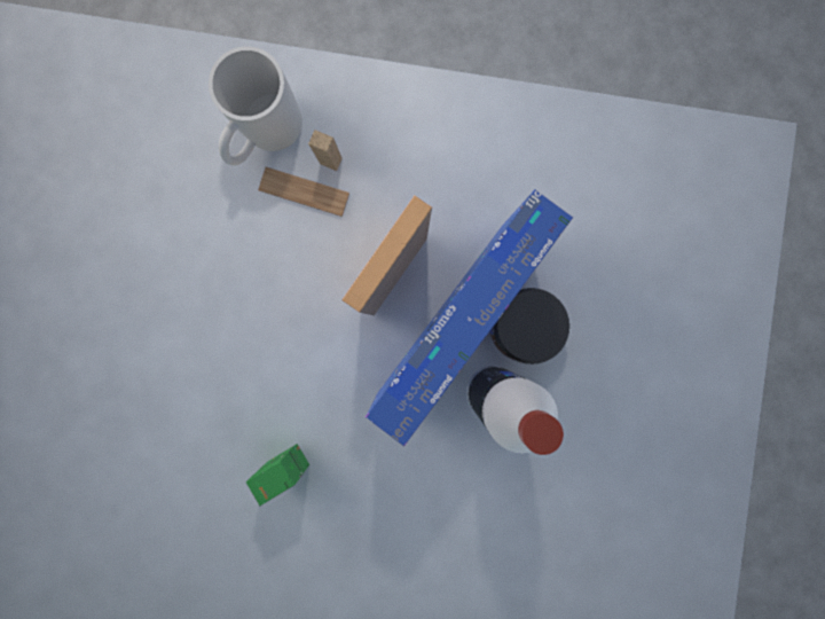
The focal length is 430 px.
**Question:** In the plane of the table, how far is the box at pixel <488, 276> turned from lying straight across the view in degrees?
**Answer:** 53

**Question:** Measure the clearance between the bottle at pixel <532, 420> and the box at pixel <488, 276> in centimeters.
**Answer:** 3.6

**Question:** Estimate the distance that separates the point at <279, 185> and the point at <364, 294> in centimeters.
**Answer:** 22.7

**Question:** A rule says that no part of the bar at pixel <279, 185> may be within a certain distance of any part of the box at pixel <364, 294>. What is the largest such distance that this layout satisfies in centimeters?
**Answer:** 8.0

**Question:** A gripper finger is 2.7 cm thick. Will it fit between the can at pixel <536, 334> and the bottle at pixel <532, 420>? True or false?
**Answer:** false

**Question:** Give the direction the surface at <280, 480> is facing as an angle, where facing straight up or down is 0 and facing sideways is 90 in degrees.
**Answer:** 0

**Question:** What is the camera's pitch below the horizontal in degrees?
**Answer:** 88

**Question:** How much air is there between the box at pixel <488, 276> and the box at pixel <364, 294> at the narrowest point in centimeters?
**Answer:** 5.7

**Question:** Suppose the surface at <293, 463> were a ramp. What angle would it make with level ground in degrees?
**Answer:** 90

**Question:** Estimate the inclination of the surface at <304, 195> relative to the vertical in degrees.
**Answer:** 90

